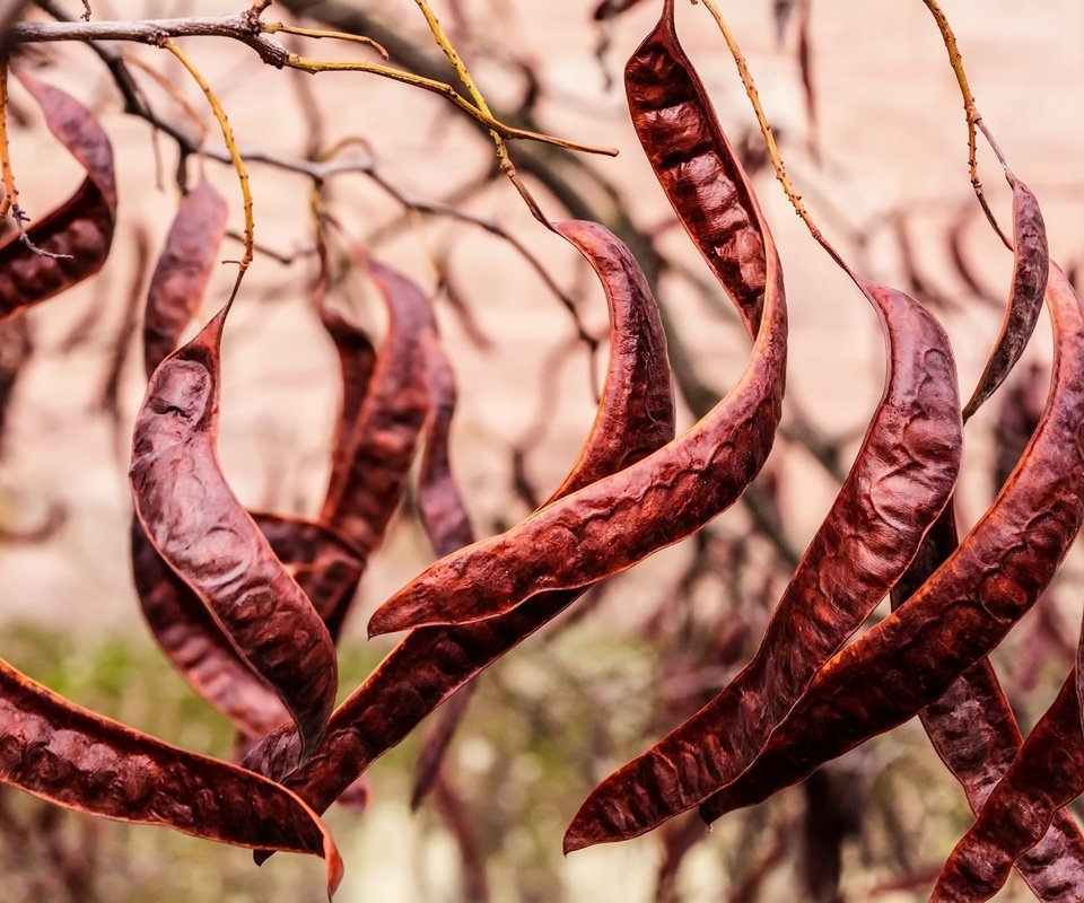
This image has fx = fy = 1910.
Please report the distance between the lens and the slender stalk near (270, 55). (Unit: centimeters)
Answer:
I'd say 34.9 cm.
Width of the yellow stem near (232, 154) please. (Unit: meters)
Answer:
0.002 m or so.
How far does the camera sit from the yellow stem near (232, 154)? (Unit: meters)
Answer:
The yellow stem near (232, 154) sits about 0.366 m away.
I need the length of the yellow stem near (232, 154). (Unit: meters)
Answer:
0.052 m end to end.
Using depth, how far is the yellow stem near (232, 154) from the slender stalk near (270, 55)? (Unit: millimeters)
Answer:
25 mm or so.
